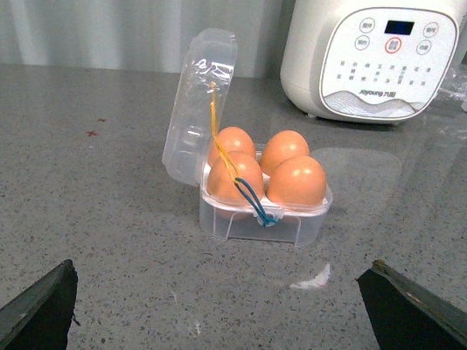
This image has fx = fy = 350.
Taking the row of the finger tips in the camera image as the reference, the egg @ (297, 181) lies above it.
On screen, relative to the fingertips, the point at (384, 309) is lower.
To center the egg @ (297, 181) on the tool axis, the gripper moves 69mm right and 42mm down.
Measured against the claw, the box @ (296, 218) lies right.
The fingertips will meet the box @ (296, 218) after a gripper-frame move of 69mm right, 67mm down and 132mm forward.
